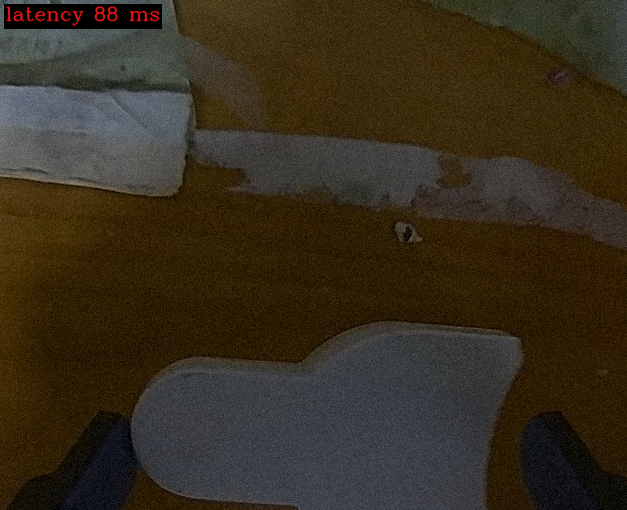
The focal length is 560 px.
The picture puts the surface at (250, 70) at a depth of 12.8 cm.
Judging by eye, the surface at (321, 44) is 13.2 cm from the camera.
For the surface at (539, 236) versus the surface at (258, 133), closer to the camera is the surface at (258, 133).
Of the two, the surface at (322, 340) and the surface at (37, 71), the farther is the surface at (322, 340).
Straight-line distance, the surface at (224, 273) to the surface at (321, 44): 6.2 cm.
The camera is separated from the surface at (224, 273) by 12.8 cm.
